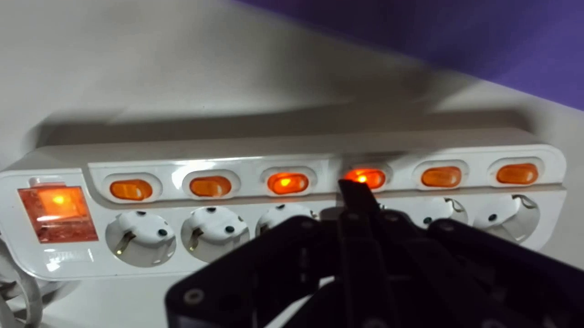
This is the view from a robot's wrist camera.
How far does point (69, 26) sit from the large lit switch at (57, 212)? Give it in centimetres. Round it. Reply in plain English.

I'd say 10 cm.

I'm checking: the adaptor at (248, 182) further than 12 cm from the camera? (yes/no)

Yes.

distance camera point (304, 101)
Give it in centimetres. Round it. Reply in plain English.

About 20 cm from the camera.

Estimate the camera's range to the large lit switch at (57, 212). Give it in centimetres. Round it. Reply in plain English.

The large lit switch at (57, 212) sits about 17 cm away.

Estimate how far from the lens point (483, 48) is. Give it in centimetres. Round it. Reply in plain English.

Somewhere near 19 cm.

